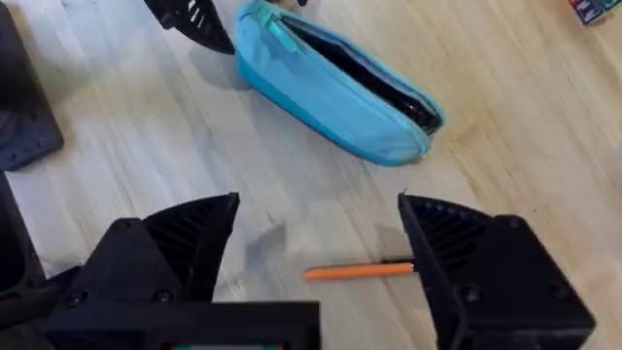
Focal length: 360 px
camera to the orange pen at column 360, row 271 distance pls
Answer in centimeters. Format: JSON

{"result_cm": 37.2}

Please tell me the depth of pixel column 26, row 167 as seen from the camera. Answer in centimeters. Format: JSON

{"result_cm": 39.5}

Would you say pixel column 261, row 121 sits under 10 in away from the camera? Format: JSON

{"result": false}

